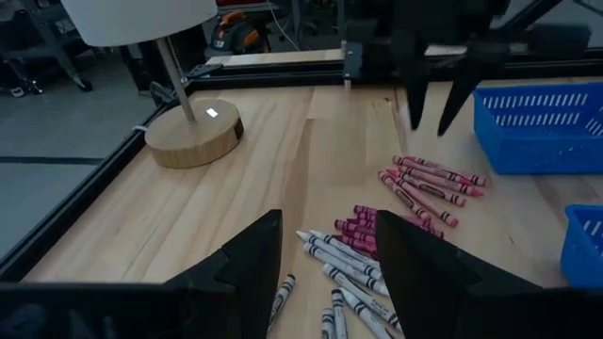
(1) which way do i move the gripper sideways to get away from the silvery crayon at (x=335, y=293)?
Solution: Left
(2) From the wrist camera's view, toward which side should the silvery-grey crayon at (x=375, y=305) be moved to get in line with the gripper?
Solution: Left
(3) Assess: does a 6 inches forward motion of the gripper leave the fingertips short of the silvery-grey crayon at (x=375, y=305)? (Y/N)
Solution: N
